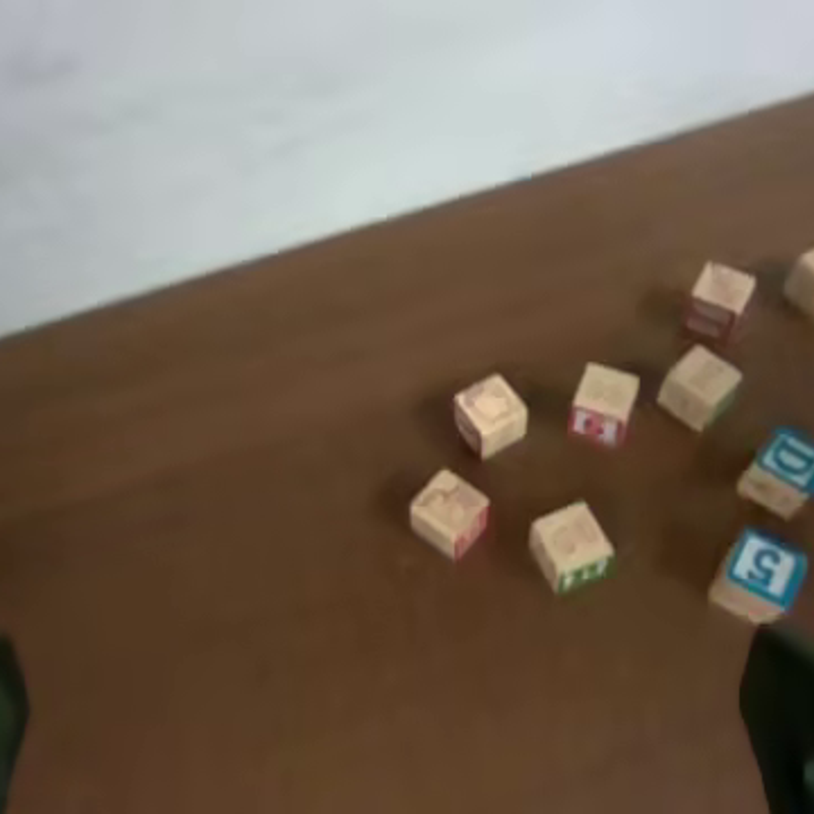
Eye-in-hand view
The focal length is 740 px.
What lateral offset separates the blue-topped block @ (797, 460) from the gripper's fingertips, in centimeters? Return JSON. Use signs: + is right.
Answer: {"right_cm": 21.1}
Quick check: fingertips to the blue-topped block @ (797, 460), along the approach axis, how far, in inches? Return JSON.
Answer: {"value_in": 10.1}
